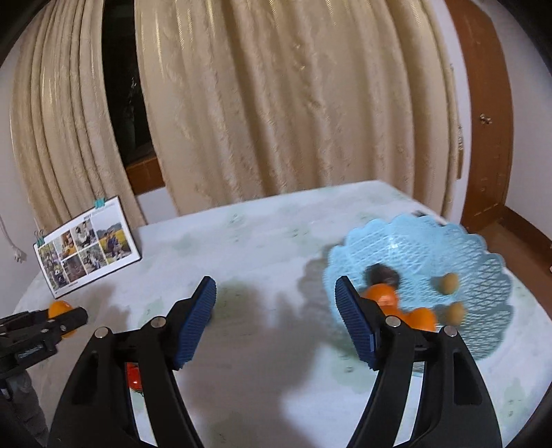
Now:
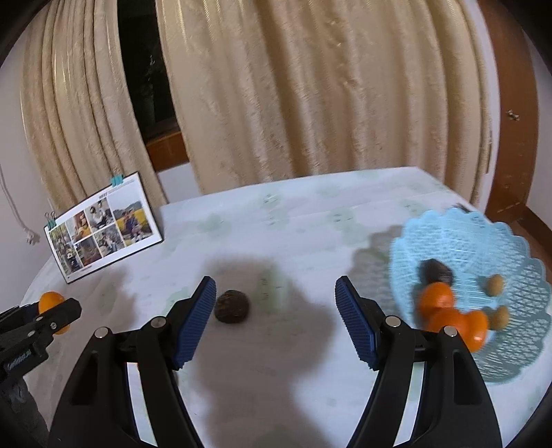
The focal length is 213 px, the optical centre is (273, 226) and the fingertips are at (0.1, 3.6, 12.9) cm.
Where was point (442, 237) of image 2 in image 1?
[390, 243]
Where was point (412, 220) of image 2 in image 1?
[356, 230]
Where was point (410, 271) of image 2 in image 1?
[354, 276]
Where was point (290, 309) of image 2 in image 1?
[247, 314]
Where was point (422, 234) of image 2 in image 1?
[367, 241]
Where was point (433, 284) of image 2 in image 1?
[373, 286]
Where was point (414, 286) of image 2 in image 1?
[358, 289]
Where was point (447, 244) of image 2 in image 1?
[396, 249]
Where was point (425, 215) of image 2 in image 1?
[371, 224]
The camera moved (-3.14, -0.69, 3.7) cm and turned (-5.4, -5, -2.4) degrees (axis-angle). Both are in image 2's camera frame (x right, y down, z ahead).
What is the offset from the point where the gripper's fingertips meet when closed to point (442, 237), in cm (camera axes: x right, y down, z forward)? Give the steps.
Same point in image 1: (390, 243)
Lens distortion: too large to triangulate
Estimated depth: about 20.1 cm
Right of the camera: about 20.8 cm
Down from the camera: about 1.4 cm
From the fingertips = (right, down, depth) - fingertips = (20.8, 1.4, 20.1) - (0.1, 3.6, 12.9) = (20.7, -2.2, 7.2) cm
Between the fingers? no
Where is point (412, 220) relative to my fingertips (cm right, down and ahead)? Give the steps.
Same point in image 1: (356, 230)
Lens distortion: too large to triangulate
Estimated depth: about 19.7 cm
Right of the camera: about 15.2 cm
Down from the camera: about -0.6 cm
From the fingertips = (right, down, depth) - fingertips = (15.2, -0.6, 19.7) - (0.1, 3.6, 12.9) = (15.1, -4.2, 6.8) cm
Between the fingers? no
